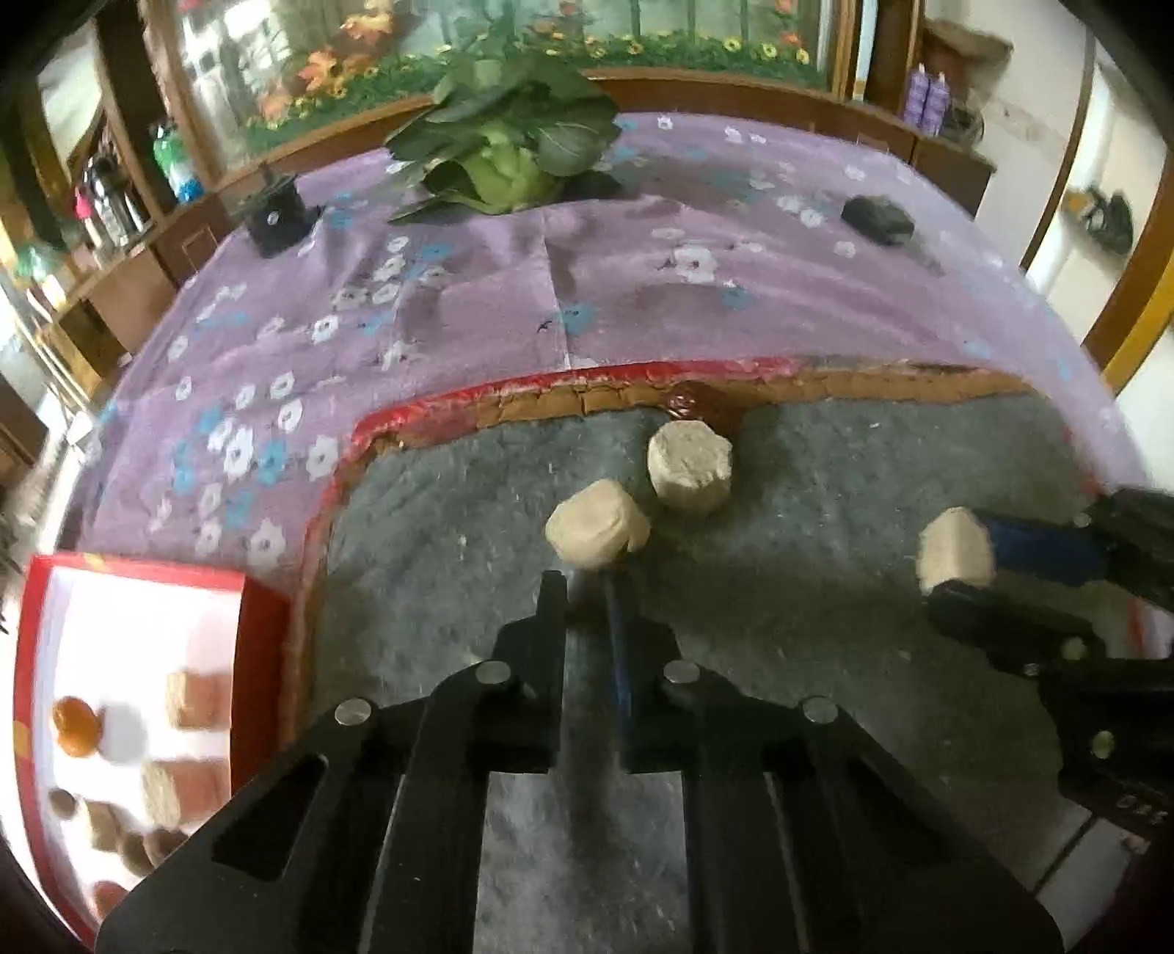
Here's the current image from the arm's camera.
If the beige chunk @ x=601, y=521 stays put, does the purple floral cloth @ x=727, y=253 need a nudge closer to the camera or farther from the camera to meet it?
Closer

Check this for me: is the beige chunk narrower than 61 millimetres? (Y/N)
Y

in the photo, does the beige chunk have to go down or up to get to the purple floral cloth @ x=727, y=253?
Up

